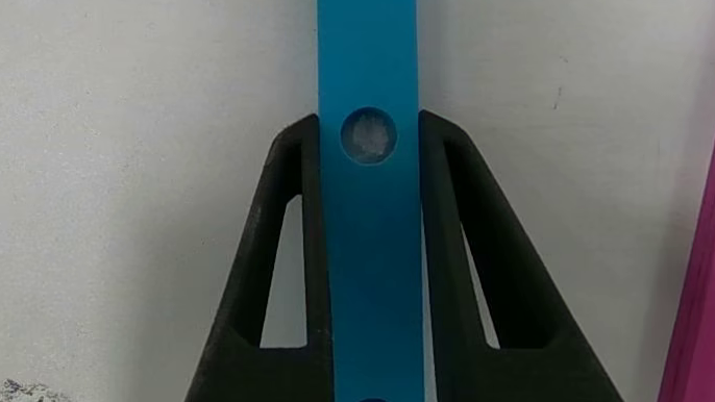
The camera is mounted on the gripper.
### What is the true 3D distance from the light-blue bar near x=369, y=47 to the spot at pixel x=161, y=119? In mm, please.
Around 40 mm.

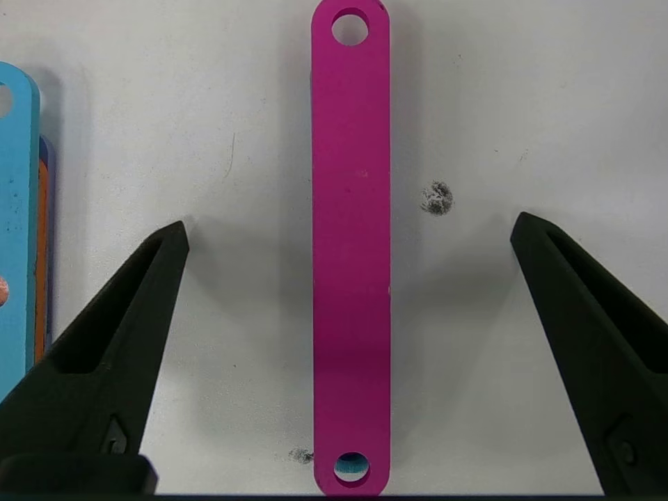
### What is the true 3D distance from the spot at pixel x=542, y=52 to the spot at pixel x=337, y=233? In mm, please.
Around 76 mm.

